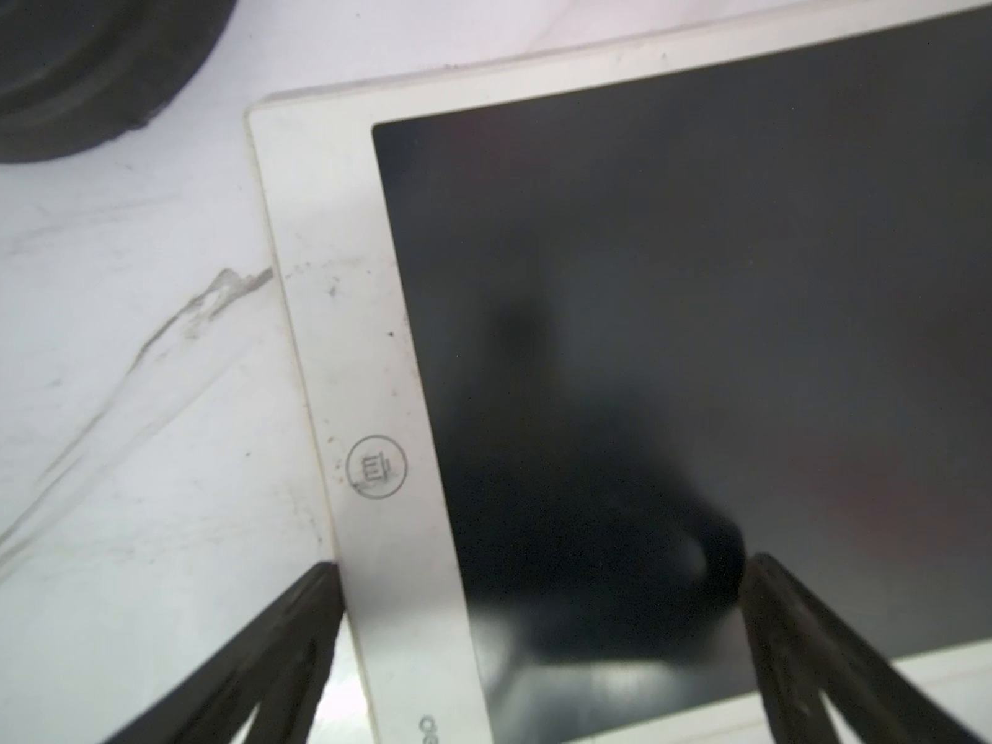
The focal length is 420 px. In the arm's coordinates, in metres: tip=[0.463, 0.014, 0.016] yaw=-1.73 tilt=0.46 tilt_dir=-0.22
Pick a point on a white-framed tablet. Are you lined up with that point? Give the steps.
White-framed tablet: at (366, 322)
Where the gripper would land: (538, 586)
Offset right in the image ≈ -0.040 m
Offset up in the image ≈ 0.058 m
Image right, in the arm's axes = (cos(yaw), sin(yaw)) = (cos(-1.73), sin(-1.73)) = (-0.159, -0.987)
Image up, in the arm's axes = (-sin(yaw), cos(yaw)) = (0.987, -0.159)
Move = offset right · image right + offset up · image up = -0.040 · (-0.159, -0.987) + 0.058 · (0.987, -0.159) = (0.064, 0.030) m
Goal = tip + move = (0.463, 0.014) + (0.064, 0.030) = (0.527, 0.044) m
Distance to move = √(0.064² + 0.030²) = 0.071 m
Lined up (within 0.02 m)? 0.071 ≥ 0.02, so no
